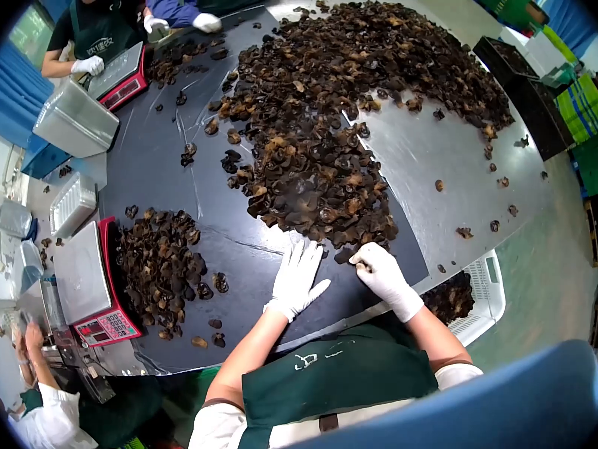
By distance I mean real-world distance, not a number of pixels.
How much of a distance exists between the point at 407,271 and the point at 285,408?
0.371 m

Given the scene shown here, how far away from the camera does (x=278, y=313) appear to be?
0.404m

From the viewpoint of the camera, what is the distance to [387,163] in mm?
504

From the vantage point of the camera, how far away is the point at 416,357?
0.230m

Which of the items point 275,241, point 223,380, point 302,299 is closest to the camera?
point 223,380

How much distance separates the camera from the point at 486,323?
0.634 m

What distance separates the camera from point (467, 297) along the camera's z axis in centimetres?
80.8

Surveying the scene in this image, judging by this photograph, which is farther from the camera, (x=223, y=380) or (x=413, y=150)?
(x=413, y=150)

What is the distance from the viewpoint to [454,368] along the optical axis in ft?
0.763

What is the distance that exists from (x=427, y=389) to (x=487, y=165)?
25.48 inches

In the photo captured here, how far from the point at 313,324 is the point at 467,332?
0.705 meters

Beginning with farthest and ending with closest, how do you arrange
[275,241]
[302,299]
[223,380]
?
1. [275,241]
2. [302,299]
3. [223,380]

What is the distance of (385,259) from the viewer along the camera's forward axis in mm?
394

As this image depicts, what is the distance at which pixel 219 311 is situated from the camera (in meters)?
0.459

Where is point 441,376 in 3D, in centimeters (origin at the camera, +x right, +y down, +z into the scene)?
(20.5, 21.9, 22.9)

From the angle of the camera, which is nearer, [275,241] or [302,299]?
[302,299]

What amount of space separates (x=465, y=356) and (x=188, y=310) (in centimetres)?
57.8

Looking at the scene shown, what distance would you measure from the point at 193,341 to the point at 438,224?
2.065 ft

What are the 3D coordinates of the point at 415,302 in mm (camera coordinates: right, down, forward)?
(204, 137, 352)

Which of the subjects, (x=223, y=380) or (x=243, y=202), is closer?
(x=223, y=380)

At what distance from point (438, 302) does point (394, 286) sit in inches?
26.00

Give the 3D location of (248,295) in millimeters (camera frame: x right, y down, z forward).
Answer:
(-108, 150, 463)

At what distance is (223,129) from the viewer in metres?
0.529
